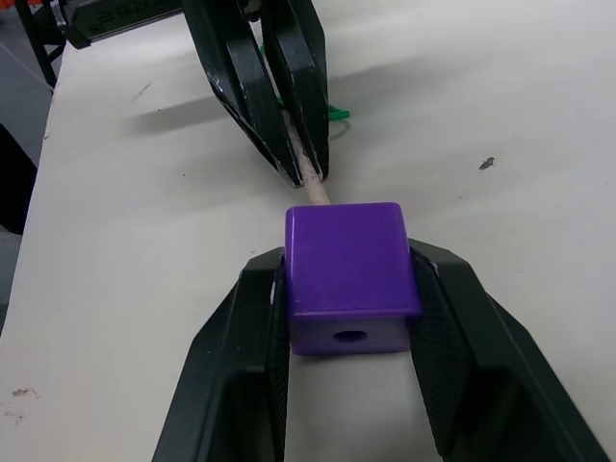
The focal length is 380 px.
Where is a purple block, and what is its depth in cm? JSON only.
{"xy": [351, 289], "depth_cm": 8.0}
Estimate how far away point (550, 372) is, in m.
0.059
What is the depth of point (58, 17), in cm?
12.6
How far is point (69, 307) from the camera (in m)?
0.116
